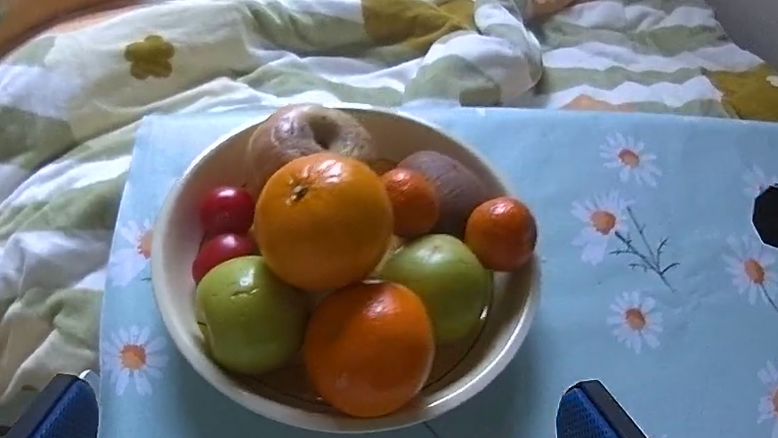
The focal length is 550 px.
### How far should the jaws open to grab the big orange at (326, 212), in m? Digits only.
0.056

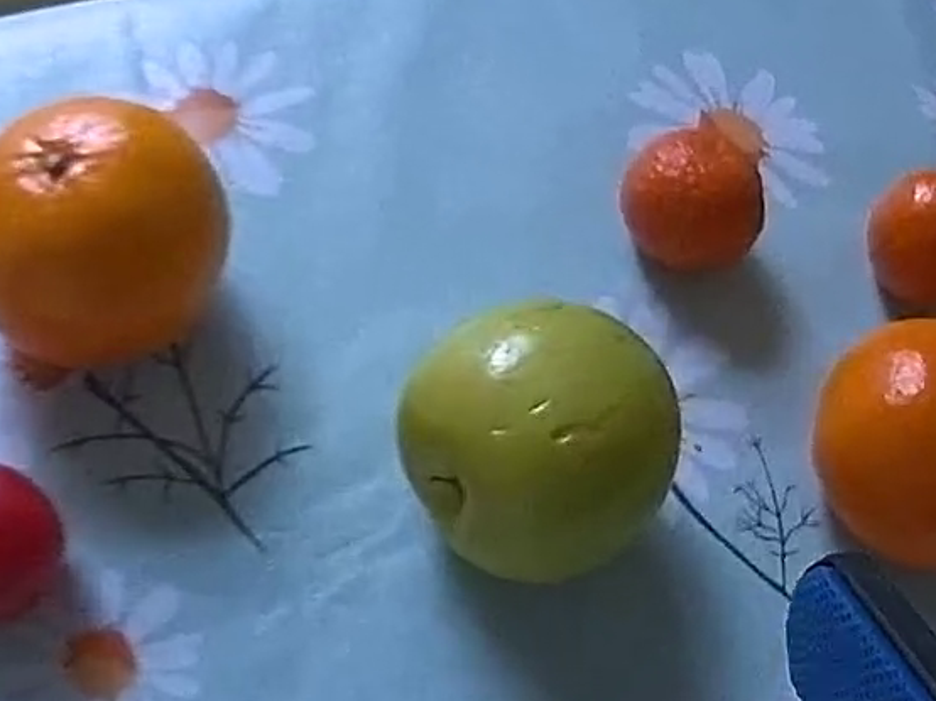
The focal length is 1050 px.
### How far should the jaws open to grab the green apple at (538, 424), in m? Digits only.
0.052

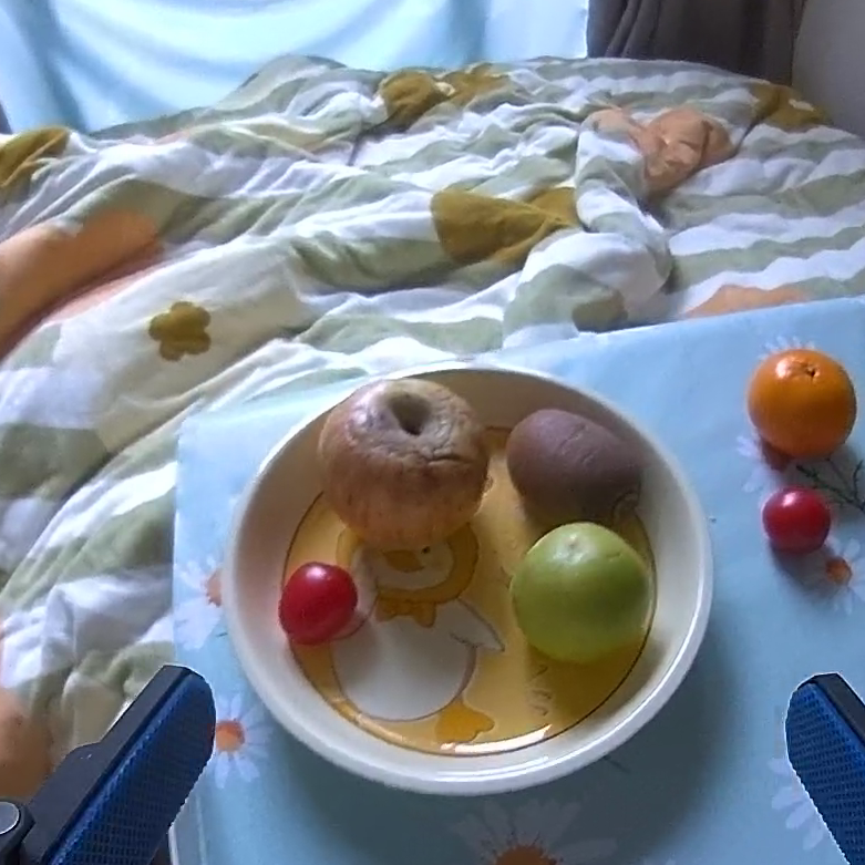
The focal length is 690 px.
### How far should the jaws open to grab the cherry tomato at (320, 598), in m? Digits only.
0.032

